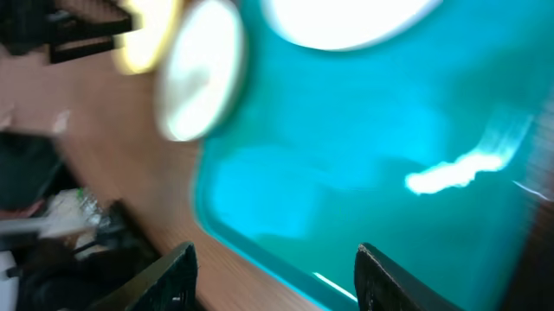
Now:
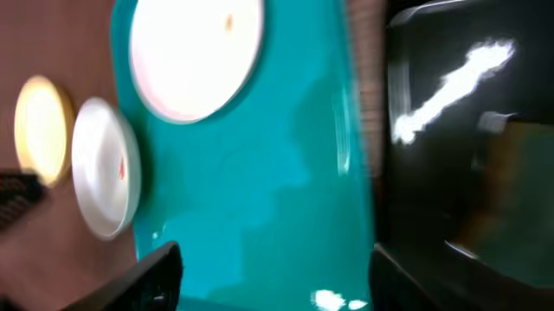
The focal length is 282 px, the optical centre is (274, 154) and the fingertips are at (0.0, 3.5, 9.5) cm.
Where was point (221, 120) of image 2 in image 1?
[353, 58]
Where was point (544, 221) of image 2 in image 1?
out of view
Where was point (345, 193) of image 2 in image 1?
[483, 199]
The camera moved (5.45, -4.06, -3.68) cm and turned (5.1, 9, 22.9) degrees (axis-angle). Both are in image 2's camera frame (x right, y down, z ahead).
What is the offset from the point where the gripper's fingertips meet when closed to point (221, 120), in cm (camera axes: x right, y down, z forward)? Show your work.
In image 1: (353, 58)
Lens distortion: small
Without the rotation = (353, 58) rotated by (-5.1, -9, -22.9) degrees = (270, 73)
Parallax in x = 270 - 221 = 49 px
Pixels from centre = 270 - 274 = -4 px
Depth = (focal length · move right - pixels from centre · move ahead) / parallax = (282 · 5.45 - (-4) · (-3.68)) / 49 = (1536.9 - 14.72) / 49 = 1522.18 / 49 = 31.1 cm
Right of the camera = (x - centre x) · depth / focal length = (221 - 274) · 31.1 / 282 = -5.8 cm
Down from the camera = (y - centre y) · depth / focal length = (120 - 154) · 31.1 / 282 = -3.7 cm
Offset = (right, down, depth) - fingertips = (-5.8, -3.7, 31.1) - (0.0, 3.5, 9.5) = (-5.8, -7.2, 21.6) cm
Between the fingers? no
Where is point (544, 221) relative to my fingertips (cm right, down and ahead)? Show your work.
In image 1: out of view, so can't triangulate
Estimated depth ≈ 16.7 cm
Right of the camera ≈ 16.2 cm
Down from the camera ≈ 4.0 cm
Offset = (right, down, depth) - fingertips = (16.2, 4.0, 16.7) - (0.0, 3.5, 9.5) = (16.2, 0.5, 7.2) cm
Between the fingers? no
